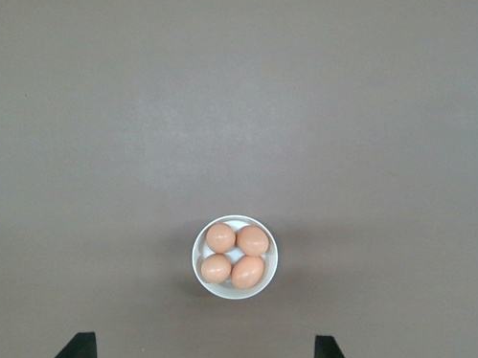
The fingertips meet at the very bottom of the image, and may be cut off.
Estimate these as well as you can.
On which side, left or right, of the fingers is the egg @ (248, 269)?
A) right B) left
A

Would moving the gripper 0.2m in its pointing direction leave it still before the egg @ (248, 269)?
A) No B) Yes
B

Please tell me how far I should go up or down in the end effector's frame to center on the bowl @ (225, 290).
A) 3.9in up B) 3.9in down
B

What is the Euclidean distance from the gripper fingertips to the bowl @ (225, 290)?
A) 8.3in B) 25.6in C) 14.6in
C

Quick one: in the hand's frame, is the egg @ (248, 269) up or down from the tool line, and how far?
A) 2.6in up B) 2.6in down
B

